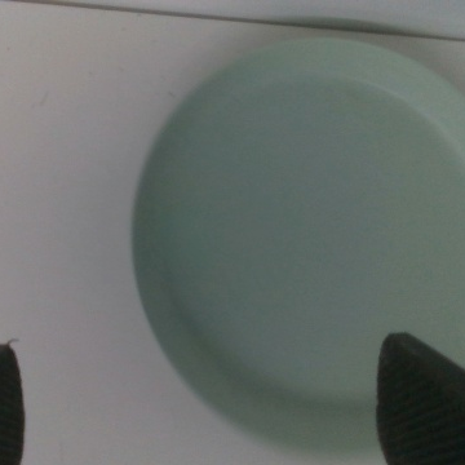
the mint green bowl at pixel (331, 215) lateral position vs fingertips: 7.2 centimetres to the right
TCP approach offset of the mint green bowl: 17.7 centimetres
